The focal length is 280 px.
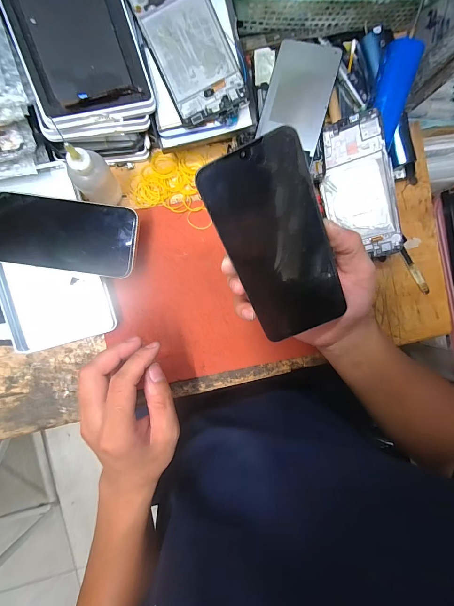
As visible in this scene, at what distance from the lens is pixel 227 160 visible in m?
0.191

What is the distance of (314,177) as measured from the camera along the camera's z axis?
1.034 ft

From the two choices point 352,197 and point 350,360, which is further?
point 352,197

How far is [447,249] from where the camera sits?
40.5 cm

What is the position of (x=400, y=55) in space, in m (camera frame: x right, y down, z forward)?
(0.177, -0.253, 0.288)

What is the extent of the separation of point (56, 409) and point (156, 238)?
0.727ft

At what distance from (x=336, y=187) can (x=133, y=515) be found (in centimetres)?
40.5

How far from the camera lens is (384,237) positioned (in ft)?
1.052

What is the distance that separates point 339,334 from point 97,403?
0.225 meters

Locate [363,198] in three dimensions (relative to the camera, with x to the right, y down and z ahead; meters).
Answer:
(0.156, -0.119, 0.322)

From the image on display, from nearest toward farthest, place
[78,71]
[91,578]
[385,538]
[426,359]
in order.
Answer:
[385,538] < [78,71] < [91,578] < [426,359]

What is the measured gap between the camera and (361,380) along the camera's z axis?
30.9 cm

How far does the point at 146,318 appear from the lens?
327 mm

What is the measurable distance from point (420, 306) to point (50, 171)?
1.546ft

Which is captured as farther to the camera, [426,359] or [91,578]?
[426,359]

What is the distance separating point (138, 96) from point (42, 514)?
1238 mm

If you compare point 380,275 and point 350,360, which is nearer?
point 350,360

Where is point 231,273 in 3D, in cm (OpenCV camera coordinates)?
(0.4, -2.4, 22.8)

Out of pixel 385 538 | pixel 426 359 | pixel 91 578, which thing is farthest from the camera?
pixel 426 359

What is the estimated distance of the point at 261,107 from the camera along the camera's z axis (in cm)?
32.0

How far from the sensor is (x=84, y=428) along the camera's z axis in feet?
0.751

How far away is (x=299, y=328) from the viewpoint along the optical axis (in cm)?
25.2

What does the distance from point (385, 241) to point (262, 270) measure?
0.184 metres
